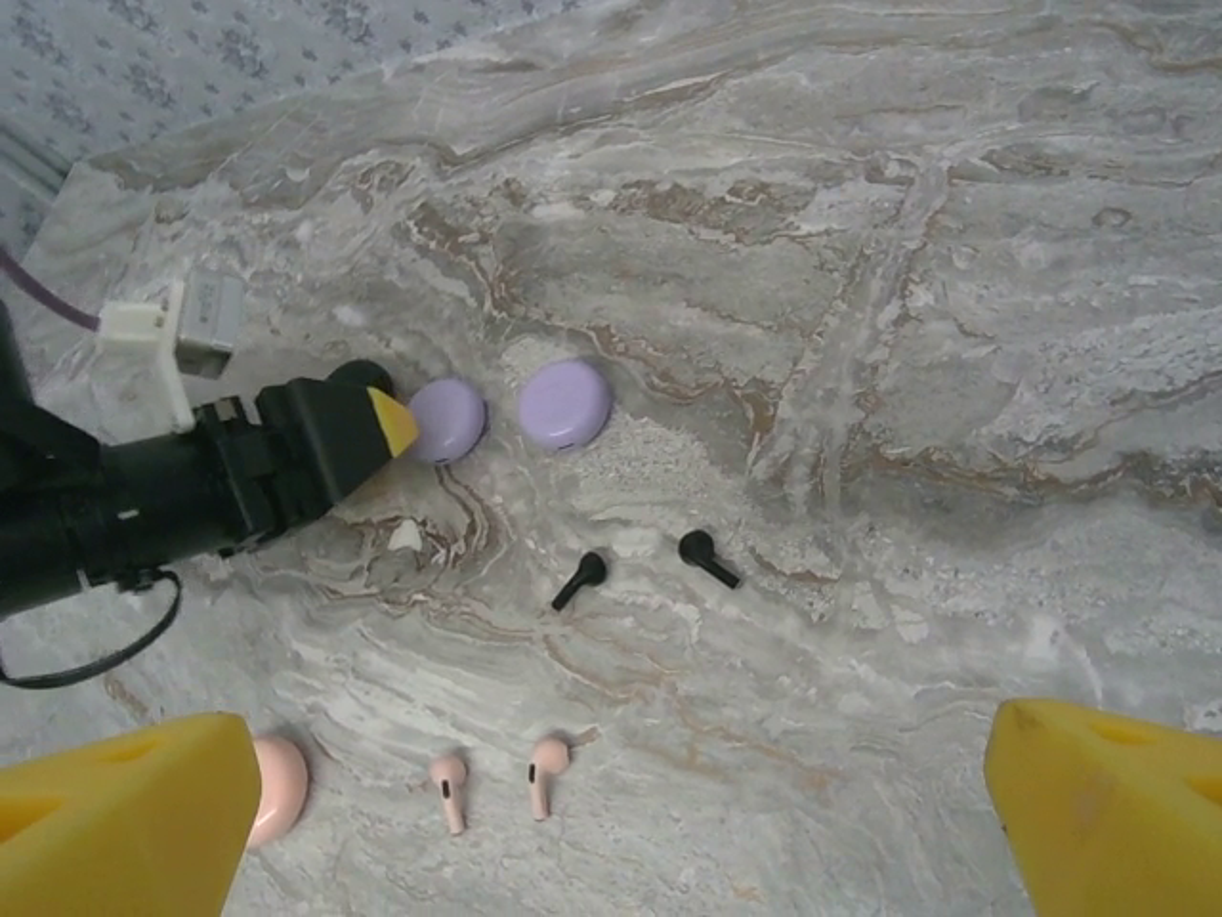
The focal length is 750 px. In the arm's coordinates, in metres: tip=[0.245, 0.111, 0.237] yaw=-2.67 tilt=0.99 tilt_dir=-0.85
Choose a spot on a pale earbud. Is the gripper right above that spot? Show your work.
Pale earbud: pixel (548, 759)
Going straight down, the gripper lands at: (837, 815)
Offset right in the picture: about -0.118 m
Offset up in the picture: about 0.024 m
Picture right, in the arm's axes = (cos(yaw), sin(yaw)) = (cos(-2.67), sin(-2.67)) = (-0.891, -0.454)
Picture up, in the arm's axes = (-sin(yaw), cos(yaw)) = (0.454, -0.891)
Move = offset right * picture right + offset up * picture up = -0.118 * (-0.891, -0.454) + 0.024 * (0.454, -0.891) = (0.116, 0.032) m
New position = tip + move = (0.245, 0.111) + (0.116, 0.032) = (0.361, 0.143) m
Length of the move = sqrt(0.116^2 + 0.032^2) = 0.120 m
Lined up (within 0.02 m)? 0.120 >= 0.02, so no
